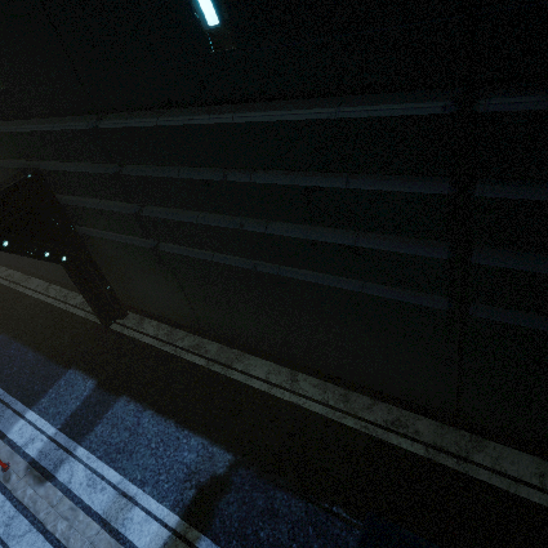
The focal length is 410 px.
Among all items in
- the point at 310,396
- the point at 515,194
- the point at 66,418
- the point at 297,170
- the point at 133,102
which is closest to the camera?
the point at 515,194

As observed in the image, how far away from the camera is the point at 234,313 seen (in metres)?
9.42

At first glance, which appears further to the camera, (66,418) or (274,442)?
(66,418)

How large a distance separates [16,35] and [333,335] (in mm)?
7946

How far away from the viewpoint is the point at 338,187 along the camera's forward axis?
5.36m

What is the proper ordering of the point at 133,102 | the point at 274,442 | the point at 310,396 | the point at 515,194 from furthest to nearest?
the point at 310,396 > the point at 274,442 > the point at 133,102 > the point at 515,194

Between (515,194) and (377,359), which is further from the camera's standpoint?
(377,359)

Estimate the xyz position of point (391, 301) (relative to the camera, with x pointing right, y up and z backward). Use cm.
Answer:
(172, -37, -633)

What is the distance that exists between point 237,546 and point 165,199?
5.99m

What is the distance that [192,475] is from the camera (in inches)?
322

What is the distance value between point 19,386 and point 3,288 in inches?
228

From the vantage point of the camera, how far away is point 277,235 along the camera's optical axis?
6558 mm

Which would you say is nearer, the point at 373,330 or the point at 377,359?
the point at 373,330

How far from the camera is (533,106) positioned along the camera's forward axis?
3765mm

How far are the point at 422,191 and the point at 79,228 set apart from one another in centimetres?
864

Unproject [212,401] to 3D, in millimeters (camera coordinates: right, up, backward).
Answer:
(-1392, -2782, -9291)

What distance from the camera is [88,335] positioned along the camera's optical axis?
1183cm

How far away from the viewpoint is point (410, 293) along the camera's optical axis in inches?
243

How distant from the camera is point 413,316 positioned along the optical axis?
6.32 meters

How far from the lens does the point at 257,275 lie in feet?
24.9

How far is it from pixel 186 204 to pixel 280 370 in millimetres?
4441

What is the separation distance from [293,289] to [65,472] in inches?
250

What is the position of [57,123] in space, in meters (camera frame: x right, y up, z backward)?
(-4.30, 3.00, -7.66)
